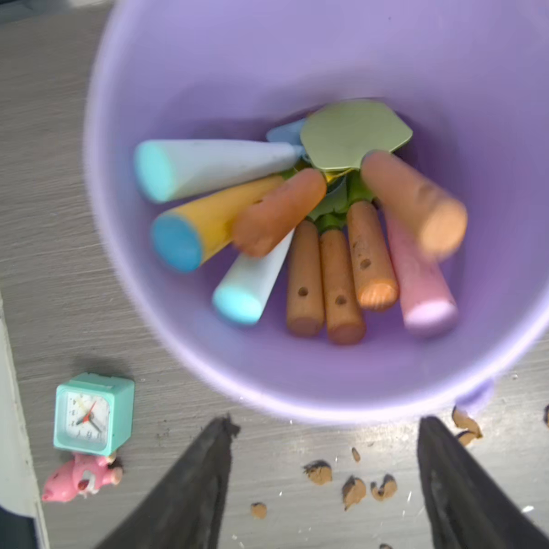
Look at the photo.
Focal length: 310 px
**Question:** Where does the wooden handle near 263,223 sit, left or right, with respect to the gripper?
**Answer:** left

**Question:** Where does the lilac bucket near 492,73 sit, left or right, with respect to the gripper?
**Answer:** right

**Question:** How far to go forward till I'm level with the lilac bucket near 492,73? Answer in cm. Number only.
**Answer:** 11.2

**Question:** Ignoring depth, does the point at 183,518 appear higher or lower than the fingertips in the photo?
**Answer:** lower

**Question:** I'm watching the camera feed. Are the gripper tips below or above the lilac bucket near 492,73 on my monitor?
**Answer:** below

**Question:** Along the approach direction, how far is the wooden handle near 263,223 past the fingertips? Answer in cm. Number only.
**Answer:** 6.9

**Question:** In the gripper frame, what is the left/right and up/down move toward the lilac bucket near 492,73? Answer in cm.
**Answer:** right by 8.5, up by 9.9

